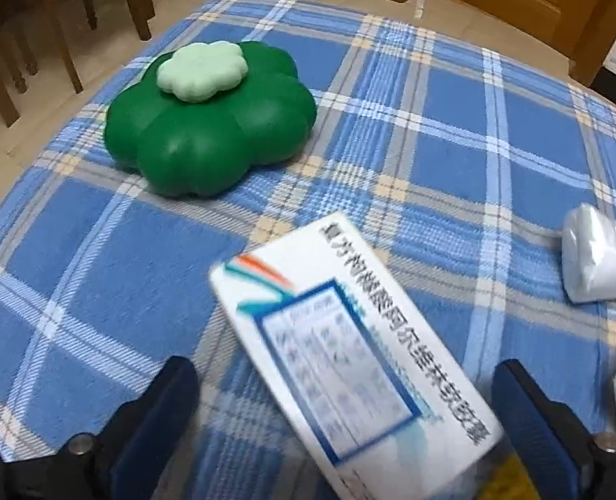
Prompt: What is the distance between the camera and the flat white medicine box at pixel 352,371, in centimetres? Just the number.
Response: 10.5

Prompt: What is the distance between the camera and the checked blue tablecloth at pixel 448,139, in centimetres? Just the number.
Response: 17.8

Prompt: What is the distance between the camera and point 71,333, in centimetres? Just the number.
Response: 12.5

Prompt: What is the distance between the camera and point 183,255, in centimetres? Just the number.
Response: 14.2

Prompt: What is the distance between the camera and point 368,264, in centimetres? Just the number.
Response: 12.3

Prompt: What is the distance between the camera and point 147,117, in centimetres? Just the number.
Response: 14.6

